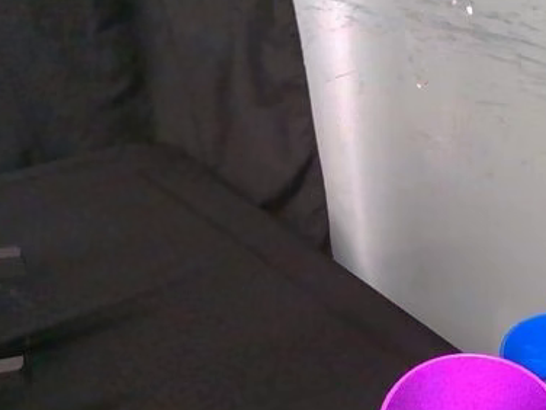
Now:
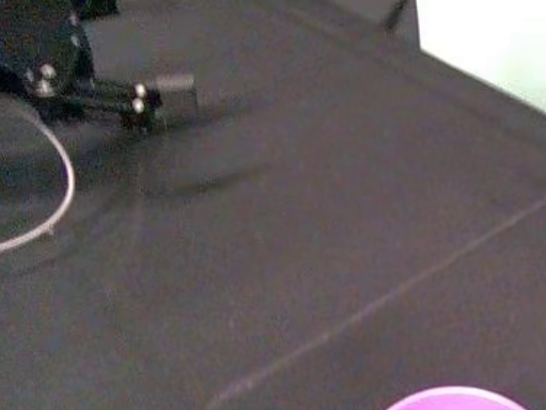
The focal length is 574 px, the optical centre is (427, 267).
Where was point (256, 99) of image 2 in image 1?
[130, 308]
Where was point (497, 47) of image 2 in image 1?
[400, 202]
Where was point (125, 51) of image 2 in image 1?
[4, 247]
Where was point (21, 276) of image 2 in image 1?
out of view
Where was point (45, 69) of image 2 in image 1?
out of view
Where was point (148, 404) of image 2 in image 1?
out of view
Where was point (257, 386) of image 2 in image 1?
out of view
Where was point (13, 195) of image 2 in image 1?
out of view
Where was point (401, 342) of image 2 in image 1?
out of view
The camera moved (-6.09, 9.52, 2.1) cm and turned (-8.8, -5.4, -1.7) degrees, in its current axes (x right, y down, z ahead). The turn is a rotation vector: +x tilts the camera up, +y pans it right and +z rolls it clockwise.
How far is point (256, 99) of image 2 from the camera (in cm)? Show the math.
Same point in image 1: (130, 308)
Lens distortion: small
With the camera's turn undone = (130, 308) rotated by (8.8, 5.4, 1.7) degrees = (195, 212)
Disparity in y = 212 - 99 = 113 px
Pixels from centre = 212 - 267 = -55 px
Depth = (focal length · move down - pixels from centre · move ahead) / disparity = (574 · 9.52 - (-55) · 2.1) / 113 = (5464.48 - (-115.5)) / 113 = 5579.98 / 113 = 49.4 cm
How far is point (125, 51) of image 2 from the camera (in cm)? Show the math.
Same point in image 1: (4, 247)
Lens distortion: too large to triangulate
Estimated depth ≈ 56.0 cm
